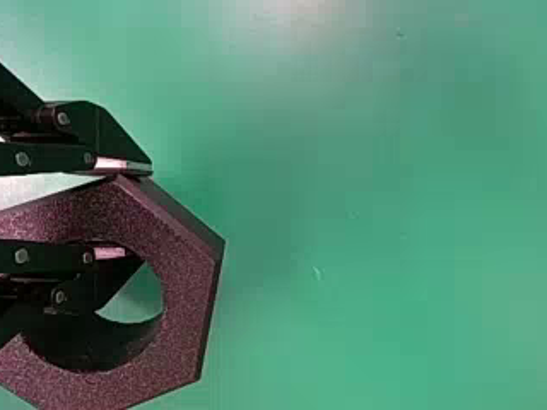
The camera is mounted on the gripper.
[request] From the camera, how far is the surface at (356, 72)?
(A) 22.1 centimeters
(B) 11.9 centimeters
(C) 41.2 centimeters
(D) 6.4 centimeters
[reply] (A) 22.1 centimeters
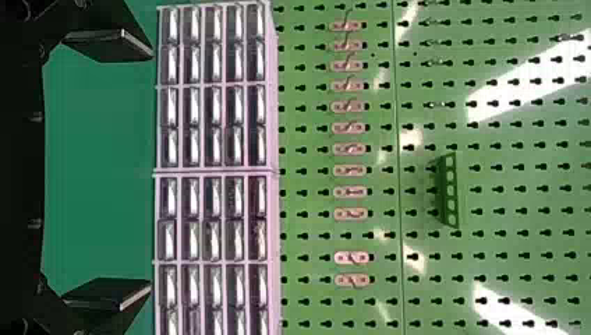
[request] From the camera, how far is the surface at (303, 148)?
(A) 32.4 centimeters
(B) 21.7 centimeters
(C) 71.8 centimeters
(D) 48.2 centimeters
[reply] (C) 71.8 centimeters
